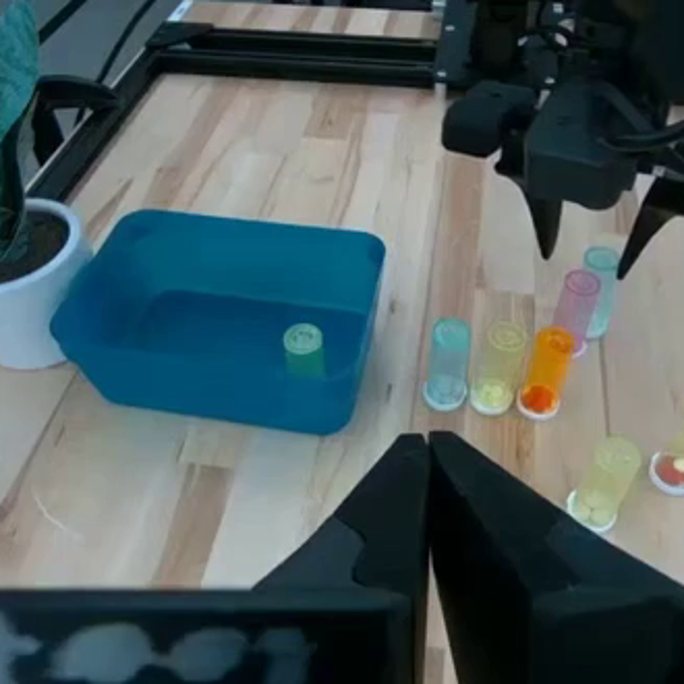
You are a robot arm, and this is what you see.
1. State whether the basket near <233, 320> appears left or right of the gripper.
The basket near <233, 320> lies to the gripper's left.
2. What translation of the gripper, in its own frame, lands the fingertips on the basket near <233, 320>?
Move the gripper 109 mm left, 90 mm down and 358 mm forward.
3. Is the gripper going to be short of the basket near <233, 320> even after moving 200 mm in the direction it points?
yes
